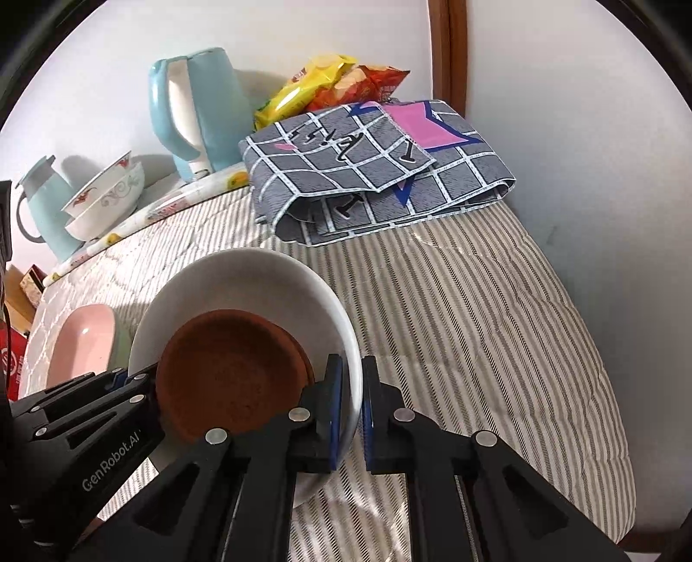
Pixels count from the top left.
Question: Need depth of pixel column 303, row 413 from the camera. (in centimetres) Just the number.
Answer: 7.7

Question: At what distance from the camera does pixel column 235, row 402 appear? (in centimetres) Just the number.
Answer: 11.2

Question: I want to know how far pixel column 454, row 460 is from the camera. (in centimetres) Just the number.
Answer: 6.1

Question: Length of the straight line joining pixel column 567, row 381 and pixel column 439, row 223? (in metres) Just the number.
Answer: 0.179

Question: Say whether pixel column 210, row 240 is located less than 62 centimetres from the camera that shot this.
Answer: yes

